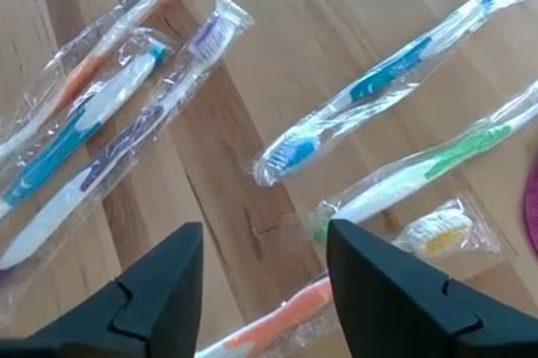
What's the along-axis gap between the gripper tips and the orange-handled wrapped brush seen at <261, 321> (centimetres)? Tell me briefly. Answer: Still 6.8 cm.
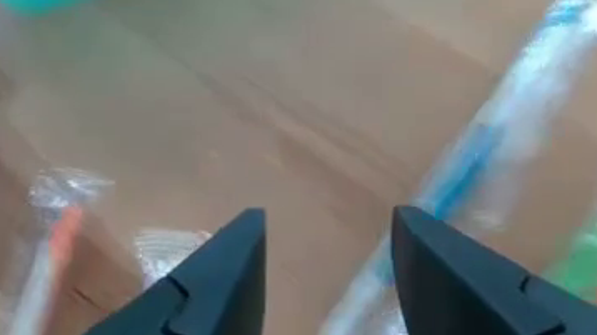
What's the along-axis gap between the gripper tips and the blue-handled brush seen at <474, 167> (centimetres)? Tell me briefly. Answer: Still 7.0 cm.
